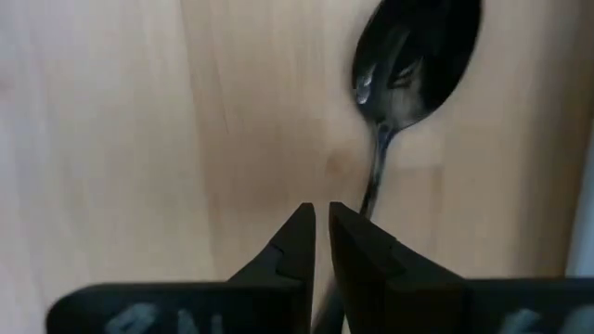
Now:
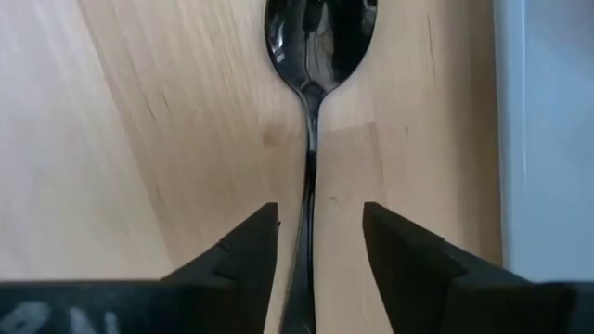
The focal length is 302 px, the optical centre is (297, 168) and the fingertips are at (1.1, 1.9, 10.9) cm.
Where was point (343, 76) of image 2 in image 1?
[423, 114]
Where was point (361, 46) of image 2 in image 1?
[448, 87]
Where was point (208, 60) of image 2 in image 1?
[289, 77]
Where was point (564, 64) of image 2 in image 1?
out of view
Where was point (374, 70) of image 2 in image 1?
[454, 113]
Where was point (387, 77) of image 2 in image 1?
[466, 122]
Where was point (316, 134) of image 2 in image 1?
[382, 165]
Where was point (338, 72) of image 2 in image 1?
[418, 110]
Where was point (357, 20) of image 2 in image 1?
[448, 63]
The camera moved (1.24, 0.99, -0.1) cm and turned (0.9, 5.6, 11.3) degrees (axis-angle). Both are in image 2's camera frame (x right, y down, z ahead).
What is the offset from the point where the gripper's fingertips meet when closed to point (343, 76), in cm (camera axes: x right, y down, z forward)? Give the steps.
Same point in image 1: (423, 114)
Lens distortion: small
Corrected for the turn = (423, 114) rotated by (-0.9, -5.6, -11.3) degrees = (378, 101)
Disparity in x = 378 − 343 = 35 px
Pixels from centre = 378 − 297 = 81 px
Depth = (focal length × move right − pixels from centre × move ahead) ÷ disparity = (302 × 1.24 − 81 × (-0.1)) ÷ 35 = (374.48 − (-8.1)) ÷ 35 = 382.58 ÷ 35 = 10.9 cm
Right of the camera = (x − centre x) × depth ÷ focal length = (343 − 297) × 10.9 ÷ 302 = 1.7 cm
Down from the camera = (y − centre y) × depth ÷ focal length = (76 − 168) × 10.9 ÷ 302 = -3.3 cm
From the fingertips = (right, down, depth) − fingertips = (1.7, -3.3, 10.9) − (1.1, 1.9, 10.9) = (0.6, -5.2, 0.0) cm
Between the fingers? no
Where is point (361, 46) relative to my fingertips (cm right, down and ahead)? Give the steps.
Same point in image 1: (448, 87)
Lens distortion: small
Corrected for the turn = (448, 87) rotated by (-0.9, -5.6, -11.3) degrees = (395, 71)
Disparity in x = 395 − 361 = 34 px
Pixels from centre = 395 − 297 = 98 px
Depth = (focal length × move right − pixels from centre × move ahead) ÷ disparity = (302 × 1.24 − 98 × (-0.1)) ÷ 34 = (374.48 − (-9.8)) ÷ 34 = 384.28 ÷ 34 = 11.3 cm
Right of the camera = (x − centre x) × depth ÷ focal length = (361 − 297) × 11.3 ÷ 302 = 2.4 cm
Down from the camera = (y − centre y) × depth ÷ focal length = (46 − 168) × 11.3 ÷ 302 = -4.6 cm
From the fingertips = (right, down, depth) − fingertips = (2.4, -4.6, 11.3) − (1.1, 1.9, 10.9) = (1.3, -6.5, 0.4) cm
Between the fingers? no
